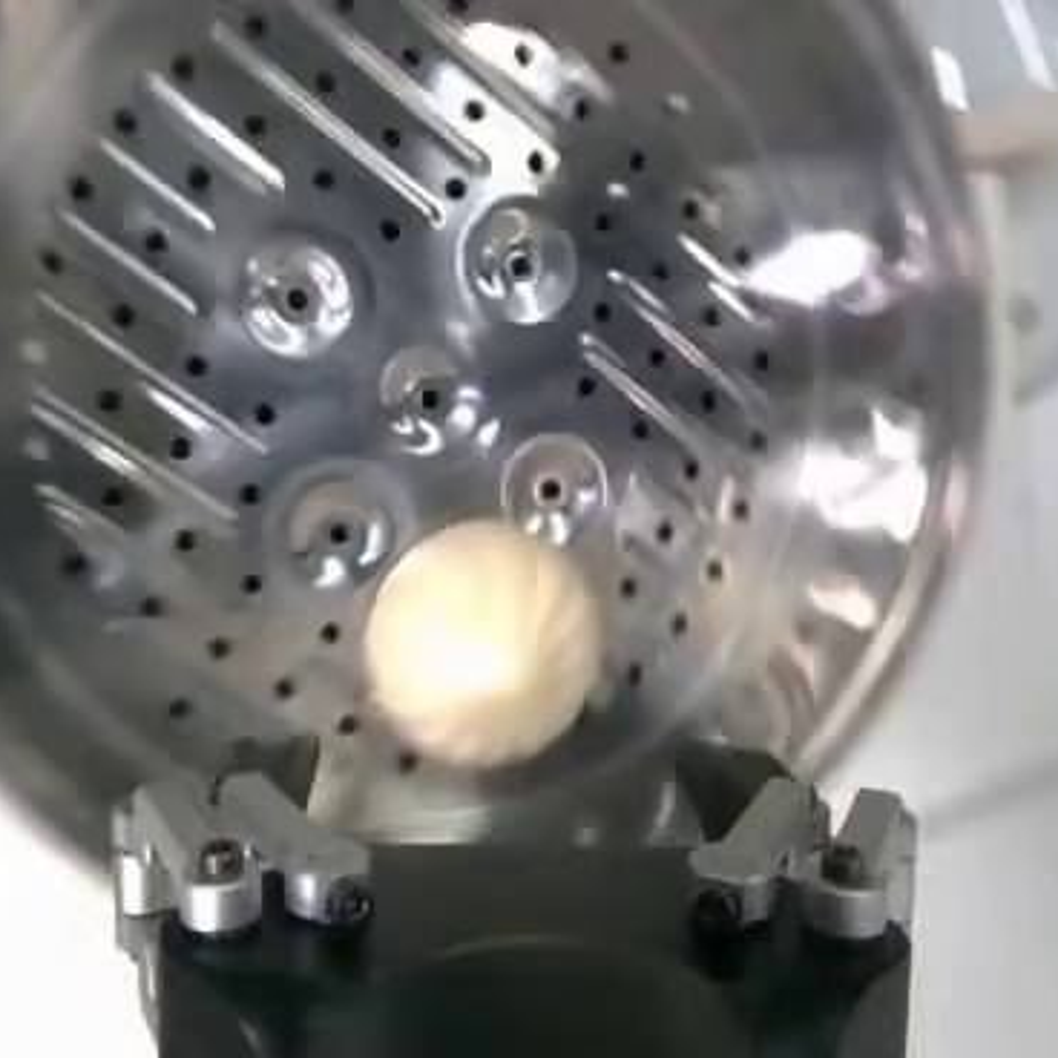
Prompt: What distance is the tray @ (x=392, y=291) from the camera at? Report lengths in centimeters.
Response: 30 centimeters

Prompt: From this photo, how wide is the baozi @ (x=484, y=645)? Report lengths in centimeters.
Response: 8 centimeters

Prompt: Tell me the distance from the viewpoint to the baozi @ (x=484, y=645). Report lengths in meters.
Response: 0.28 meters

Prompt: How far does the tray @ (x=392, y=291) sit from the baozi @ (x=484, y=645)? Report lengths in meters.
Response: 0.11 meters

